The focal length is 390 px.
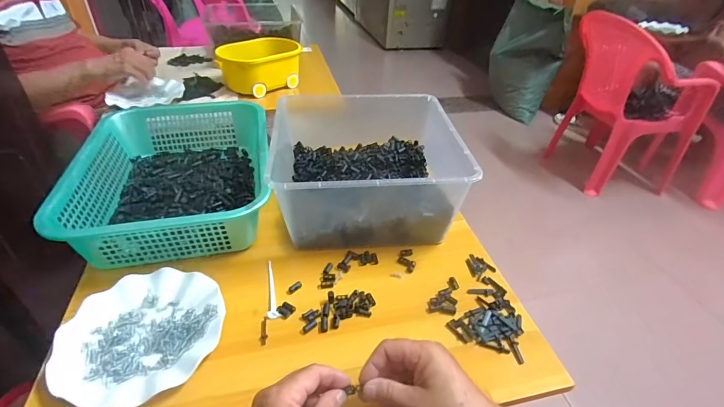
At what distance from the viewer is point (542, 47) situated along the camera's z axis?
1.893 meters

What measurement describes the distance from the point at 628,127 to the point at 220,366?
1.572 m

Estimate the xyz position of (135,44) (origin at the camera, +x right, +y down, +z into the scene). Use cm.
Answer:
(-68.9, -48.2, 118.0)

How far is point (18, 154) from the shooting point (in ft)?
2.697

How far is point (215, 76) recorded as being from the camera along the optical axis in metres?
1.186

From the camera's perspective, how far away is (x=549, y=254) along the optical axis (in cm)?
180.4

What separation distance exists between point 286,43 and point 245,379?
93.0cm

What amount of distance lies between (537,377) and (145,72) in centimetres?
109.0

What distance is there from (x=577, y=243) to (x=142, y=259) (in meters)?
1.692

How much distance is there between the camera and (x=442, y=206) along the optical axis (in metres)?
0.585

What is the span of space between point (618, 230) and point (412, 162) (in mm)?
1238

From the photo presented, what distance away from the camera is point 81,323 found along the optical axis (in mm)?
473

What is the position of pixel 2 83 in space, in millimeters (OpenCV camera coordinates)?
(-740, -246, 798)

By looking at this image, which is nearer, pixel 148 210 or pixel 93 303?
pixel 93 303

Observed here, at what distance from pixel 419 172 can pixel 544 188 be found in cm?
121.2

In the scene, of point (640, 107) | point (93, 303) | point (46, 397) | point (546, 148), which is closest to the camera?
point (46, 397)

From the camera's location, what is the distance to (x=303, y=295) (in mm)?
534

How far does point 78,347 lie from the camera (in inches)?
17.74

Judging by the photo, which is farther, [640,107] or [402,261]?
[640,107]

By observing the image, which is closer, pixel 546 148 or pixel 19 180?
pixel 19 180

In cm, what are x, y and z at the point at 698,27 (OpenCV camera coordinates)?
(140.9, -73.6, 162.5)

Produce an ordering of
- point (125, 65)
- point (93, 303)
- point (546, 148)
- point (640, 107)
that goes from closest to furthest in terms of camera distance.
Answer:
point (93, 303), point (125, 65), point (640, 107), point (546, 148)

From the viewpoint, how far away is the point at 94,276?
1.841ft
